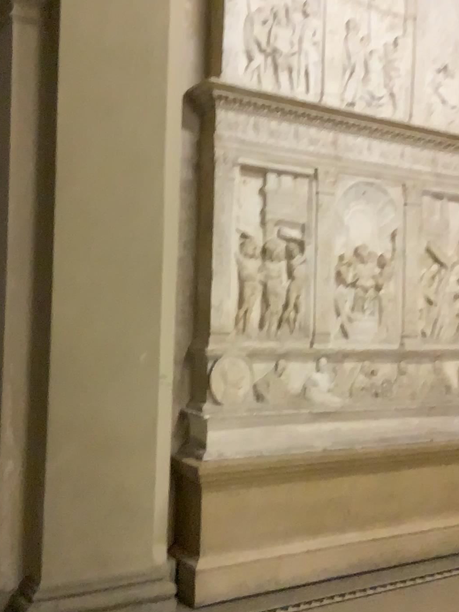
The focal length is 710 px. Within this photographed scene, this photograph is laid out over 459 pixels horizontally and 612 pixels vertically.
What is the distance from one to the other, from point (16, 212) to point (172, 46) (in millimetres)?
1280

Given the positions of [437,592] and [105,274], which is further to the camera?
[437,592]

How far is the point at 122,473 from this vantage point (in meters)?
3.61

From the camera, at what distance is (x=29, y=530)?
348 centimetres

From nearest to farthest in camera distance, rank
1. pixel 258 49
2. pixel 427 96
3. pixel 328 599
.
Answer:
pixel 328 599, pixel 258 49, pixel 427 96

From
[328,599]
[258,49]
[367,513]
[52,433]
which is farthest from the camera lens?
[367,513]

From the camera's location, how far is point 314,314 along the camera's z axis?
4.51 metres

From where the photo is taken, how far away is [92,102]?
349 cm

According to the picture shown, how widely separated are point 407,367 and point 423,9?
2.52m

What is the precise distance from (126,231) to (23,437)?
1153mm

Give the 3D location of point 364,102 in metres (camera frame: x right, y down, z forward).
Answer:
(0.89, -1.34, 4.66)

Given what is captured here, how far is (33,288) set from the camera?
352 cm

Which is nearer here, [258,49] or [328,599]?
[328,599]

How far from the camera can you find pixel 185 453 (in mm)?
4039

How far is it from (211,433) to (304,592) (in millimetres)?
1064

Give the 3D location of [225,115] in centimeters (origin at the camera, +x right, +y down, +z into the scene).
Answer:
(-2, -111, 412)

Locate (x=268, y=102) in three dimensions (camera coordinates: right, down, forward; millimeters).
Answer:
(232, -1217, 4238)

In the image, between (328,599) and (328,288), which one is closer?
(328,599)

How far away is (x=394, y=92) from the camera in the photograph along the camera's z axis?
4.81m

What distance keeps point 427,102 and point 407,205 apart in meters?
0.74

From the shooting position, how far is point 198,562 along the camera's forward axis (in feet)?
12.7

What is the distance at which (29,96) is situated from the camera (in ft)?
11.6

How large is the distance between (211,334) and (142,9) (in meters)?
1.79
